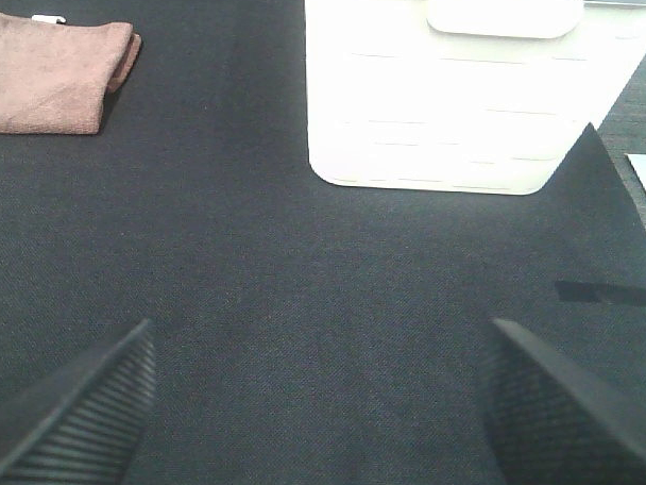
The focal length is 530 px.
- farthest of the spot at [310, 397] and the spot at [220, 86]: The spot at [220, 86]
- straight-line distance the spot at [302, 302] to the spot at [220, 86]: 26.2 centimeters
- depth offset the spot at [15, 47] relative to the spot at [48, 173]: 8.4 centimeters
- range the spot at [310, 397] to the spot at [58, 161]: 30.2 centimeters
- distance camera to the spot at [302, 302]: 39.3 centimeters
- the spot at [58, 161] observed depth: 46.3 centimeters
